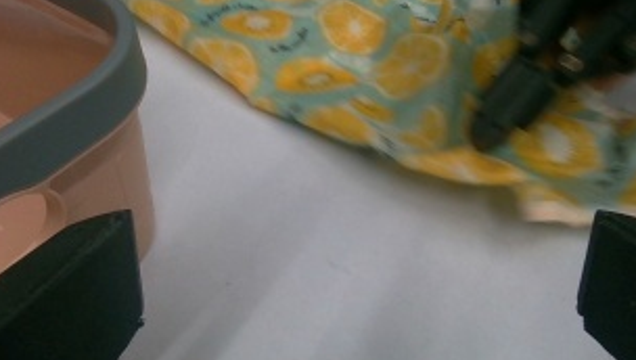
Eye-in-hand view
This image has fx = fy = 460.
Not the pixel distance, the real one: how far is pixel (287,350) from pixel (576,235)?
Around 14.7 centimetres.
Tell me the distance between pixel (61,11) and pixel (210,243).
Around 10.0 centimetres.
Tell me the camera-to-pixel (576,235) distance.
Around 21.4 centimetres.
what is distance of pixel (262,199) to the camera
Around 21.0 centimetres.
